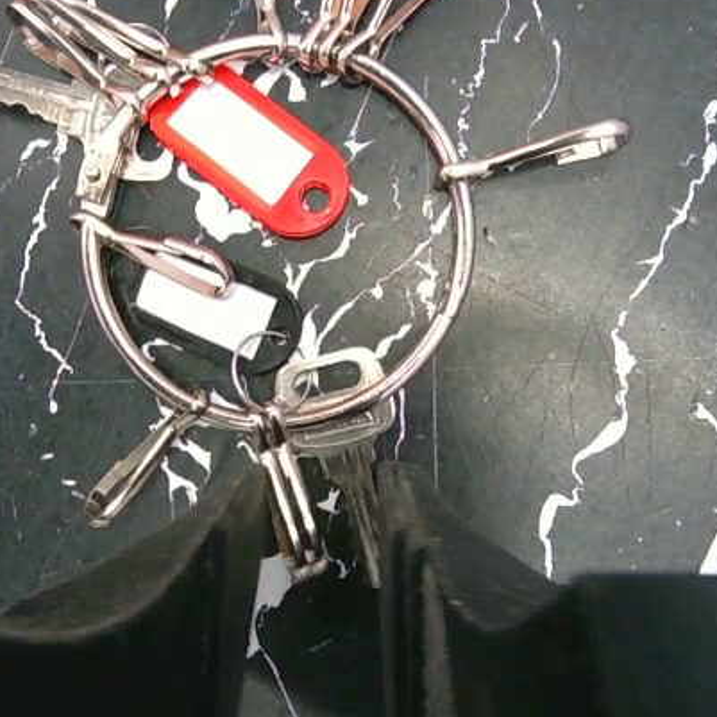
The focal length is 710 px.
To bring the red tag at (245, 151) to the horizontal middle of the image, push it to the right.
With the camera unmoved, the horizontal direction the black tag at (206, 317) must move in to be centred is right.
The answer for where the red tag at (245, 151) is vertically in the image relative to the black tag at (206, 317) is up.
